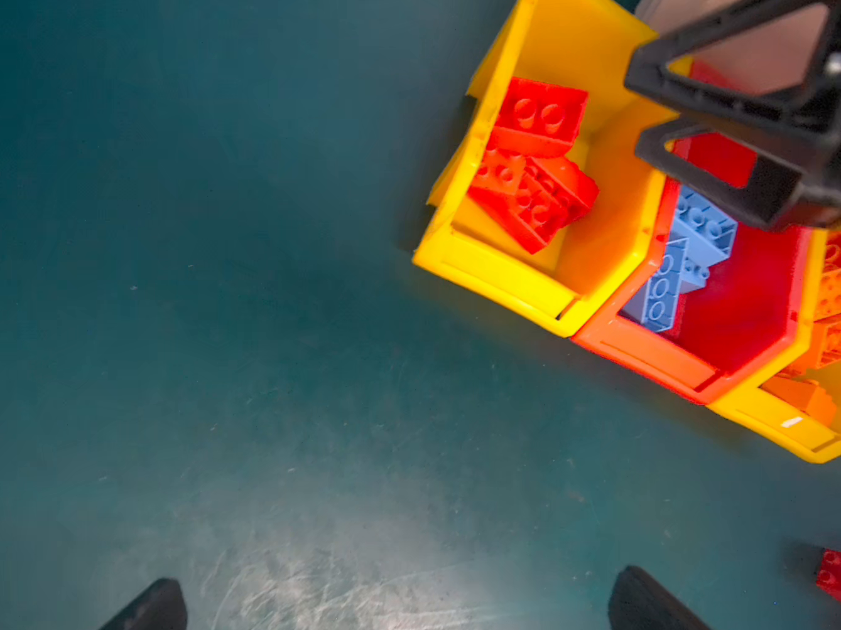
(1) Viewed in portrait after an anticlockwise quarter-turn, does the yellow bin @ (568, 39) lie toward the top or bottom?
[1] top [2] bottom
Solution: 1
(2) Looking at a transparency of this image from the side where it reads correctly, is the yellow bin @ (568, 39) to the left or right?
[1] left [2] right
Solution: 2
